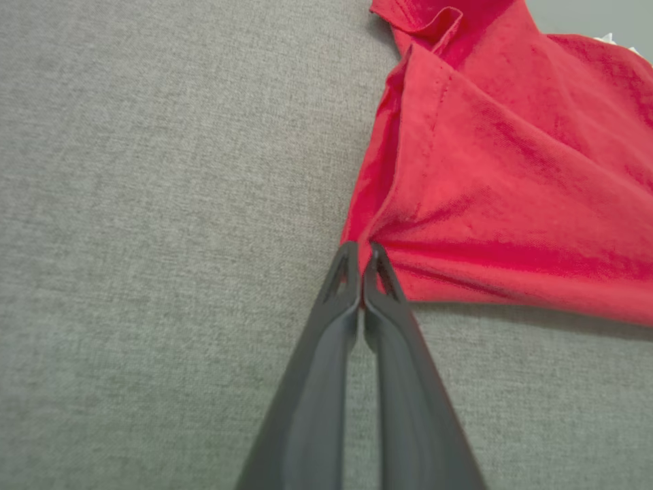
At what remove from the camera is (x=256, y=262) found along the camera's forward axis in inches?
4.61

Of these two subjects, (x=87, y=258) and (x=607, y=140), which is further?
(x=607, y=140)

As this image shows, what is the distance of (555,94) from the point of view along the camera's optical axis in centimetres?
16.7

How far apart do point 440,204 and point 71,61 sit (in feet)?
0.523

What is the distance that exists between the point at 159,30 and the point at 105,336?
0.139m

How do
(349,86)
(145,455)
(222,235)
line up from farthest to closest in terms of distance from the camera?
(349,86) > (222,235) > (145,455)

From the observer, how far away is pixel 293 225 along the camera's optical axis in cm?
12.4

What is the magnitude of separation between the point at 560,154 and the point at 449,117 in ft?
0.177

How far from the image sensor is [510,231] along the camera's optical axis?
12.7cm

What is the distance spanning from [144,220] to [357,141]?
90mm

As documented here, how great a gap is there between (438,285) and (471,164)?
52 millimetres

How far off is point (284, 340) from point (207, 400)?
2.8 centimetres

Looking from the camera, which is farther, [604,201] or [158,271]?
[604,201]

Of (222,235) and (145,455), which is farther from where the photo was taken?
(222,235)

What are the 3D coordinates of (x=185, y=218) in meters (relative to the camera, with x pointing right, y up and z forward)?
(-0.049, 0.009, 0.118)

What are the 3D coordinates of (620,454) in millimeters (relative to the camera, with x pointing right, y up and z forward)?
(116, -83, 120)

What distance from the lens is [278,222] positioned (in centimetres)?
12.4

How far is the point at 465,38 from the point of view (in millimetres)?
177

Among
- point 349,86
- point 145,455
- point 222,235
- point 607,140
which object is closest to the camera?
point 145,455

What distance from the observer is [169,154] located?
12.6 cm

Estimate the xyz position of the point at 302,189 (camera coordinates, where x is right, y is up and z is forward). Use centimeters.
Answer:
(-0.9, 2.2, 13.1)

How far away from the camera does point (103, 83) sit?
0.133 metres

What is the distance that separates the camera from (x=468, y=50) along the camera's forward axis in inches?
6.73
